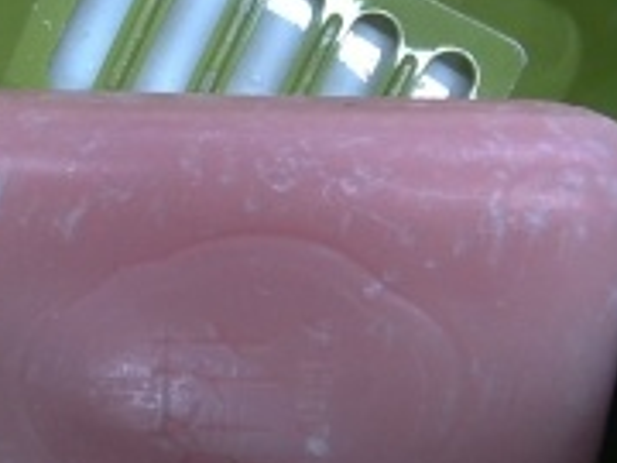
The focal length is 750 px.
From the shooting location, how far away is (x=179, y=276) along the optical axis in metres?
0.064

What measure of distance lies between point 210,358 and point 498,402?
0.088 feet

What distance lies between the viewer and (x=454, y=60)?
0.153m

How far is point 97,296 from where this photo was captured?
64mm

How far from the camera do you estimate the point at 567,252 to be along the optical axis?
0.227ft

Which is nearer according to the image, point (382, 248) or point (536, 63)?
point (382, 248)

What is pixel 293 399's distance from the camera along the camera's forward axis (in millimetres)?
68

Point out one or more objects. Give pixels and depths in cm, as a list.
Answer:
- soap [251, 344]: 6.7 cm

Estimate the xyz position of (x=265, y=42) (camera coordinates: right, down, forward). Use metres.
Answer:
(-0.009, -0.038, 0.150)

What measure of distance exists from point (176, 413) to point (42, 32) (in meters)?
0.105

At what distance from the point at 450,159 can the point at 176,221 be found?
24 mm

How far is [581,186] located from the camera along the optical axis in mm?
68

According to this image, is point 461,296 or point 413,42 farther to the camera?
point 413,42

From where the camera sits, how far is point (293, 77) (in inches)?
6.02

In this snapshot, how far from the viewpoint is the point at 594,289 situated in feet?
0.234

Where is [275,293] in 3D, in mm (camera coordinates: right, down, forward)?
(-3, 5, 66)

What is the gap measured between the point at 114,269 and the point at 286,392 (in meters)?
0.019
